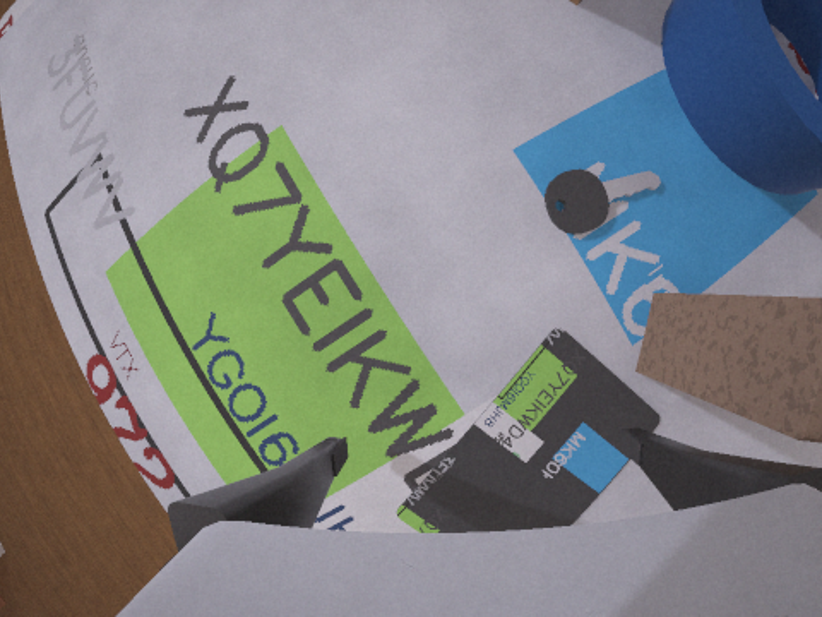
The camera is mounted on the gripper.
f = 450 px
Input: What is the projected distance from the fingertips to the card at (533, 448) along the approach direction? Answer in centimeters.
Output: 1.6 centimeters.
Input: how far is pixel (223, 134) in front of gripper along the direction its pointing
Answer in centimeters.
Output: 1.3 centimeters.
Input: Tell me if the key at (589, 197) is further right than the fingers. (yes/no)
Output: Yes.
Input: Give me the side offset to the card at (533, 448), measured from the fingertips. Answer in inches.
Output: Right 0.7 inches.
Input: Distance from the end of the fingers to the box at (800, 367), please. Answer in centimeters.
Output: 8.8 centimeters.
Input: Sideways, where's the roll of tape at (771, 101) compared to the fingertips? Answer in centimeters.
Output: Right 8.5 centimeters.
